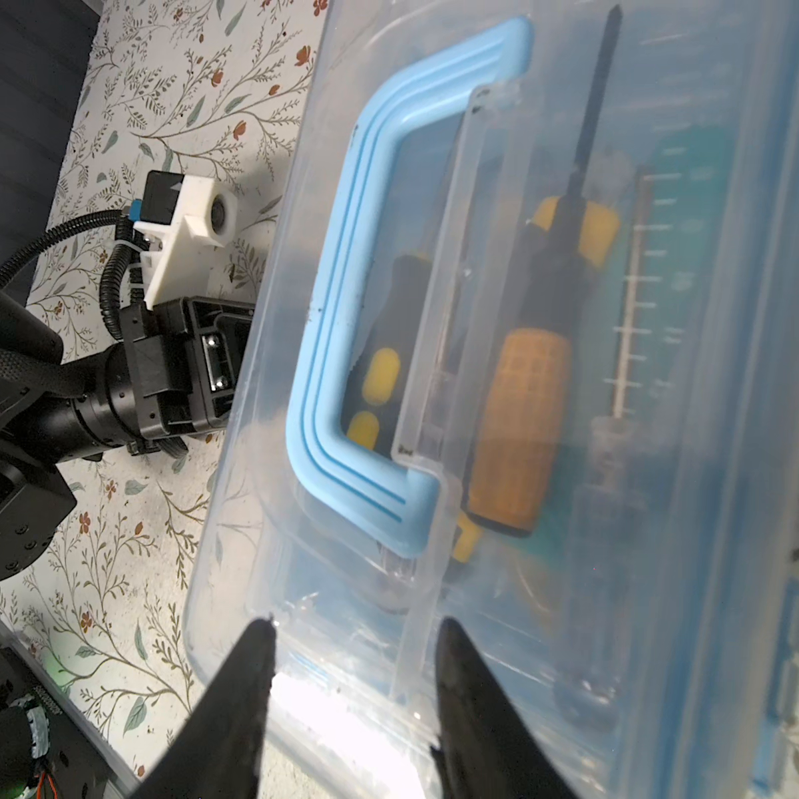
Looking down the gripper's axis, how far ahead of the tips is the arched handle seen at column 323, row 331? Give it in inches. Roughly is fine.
In the pointing direction, the distance still to close between the jaws and the arched handle seen at column 323, row 331 is 3 inches.

